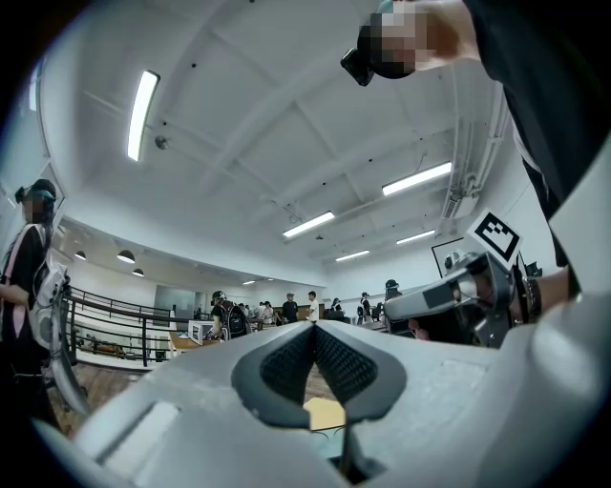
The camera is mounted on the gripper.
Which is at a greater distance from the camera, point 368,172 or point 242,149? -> point 368,172
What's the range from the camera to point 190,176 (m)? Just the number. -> 2.13
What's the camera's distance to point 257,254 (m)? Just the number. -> 3.50
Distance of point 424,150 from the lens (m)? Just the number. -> 1.83
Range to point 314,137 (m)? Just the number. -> 1.89
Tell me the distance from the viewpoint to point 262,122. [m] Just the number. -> 1.59
